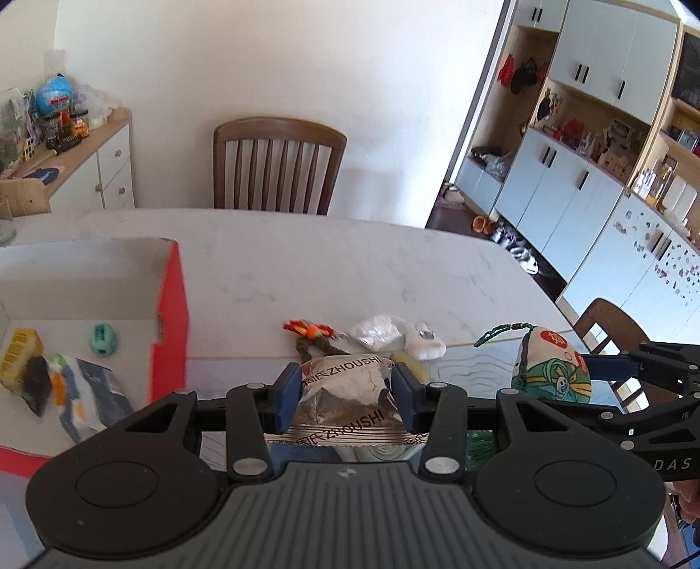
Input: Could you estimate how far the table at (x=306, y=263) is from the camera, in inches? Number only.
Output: 18.6
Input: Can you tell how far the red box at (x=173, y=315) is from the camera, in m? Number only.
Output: 0.259
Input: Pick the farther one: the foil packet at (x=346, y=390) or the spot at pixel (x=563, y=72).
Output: spot at pixel (x=563, y=72)
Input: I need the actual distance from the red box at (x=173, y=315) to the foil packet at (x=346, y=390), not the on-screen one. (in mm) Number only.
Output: 192
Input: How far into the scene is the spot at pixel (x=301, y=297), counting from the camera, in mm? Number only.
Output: 419
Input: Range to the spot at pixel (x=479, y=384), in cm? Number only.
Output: 37.5
